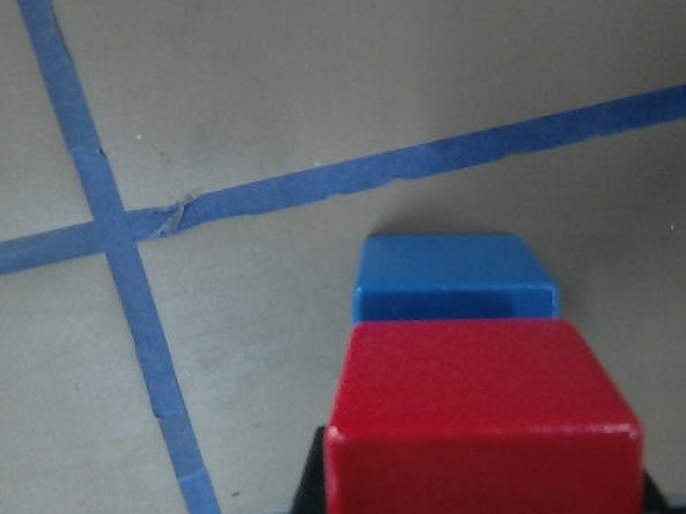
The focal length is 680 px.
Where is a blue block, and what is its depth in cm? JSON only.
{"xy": [448, 278], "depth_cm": 16.7}
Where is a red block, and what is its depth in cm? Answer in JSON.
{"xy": [478, 442], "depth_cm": 11.3}
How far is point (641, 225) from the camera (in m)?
0.208
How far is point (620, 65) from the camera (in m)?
0.198
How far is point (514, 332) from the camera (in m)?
0.147
